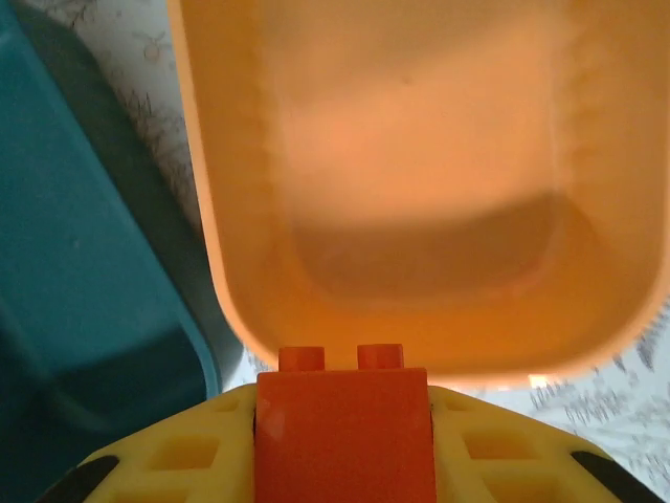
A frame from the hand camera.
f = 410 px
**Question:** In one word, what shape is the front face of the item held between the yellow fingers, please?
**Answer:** Rectangular

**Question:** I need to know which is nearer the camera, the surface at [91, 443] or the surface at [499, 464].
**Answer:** The surface at [499, 464]

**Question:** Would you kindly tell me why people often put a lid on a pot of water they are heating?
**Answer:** A lid keeps the heat in so the water boils sooner.

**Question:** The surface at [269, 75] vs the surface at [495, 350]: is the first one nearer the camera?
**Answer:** No

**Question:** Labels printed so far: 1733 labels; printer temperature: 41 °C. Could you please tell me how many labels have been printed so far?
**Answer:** 1733 labels

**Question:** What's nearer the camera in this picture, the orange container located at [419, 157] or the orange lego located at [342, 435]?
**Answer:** The orange lego

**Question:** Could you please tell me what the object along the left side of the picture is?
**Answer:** It is a teal plastic container.

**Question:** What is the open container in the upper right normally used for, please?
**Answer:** Holding or storing things.

